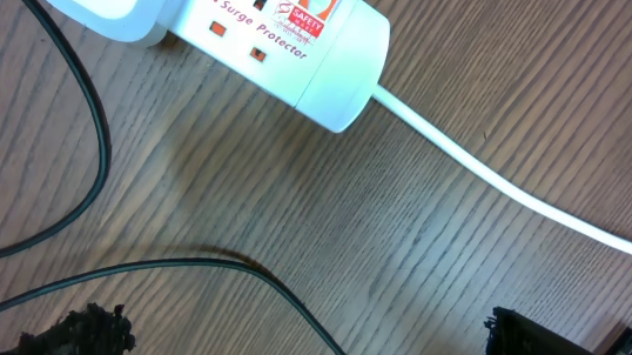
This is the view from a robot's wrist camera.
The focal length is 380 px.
> How far ahead of your fingertips is the white elongated power-strip socket at x=288, y=39, counting only the way the gripper faces?
12.8 cm
> In image terms, is the white elongated power-strip socket at x=288, y=39 left of the end effector? Yes or no?
yes
> My camera shows the white elongated power-strip socket at x=288, y=39; should I move up or down in this frame to point straight at it?
up
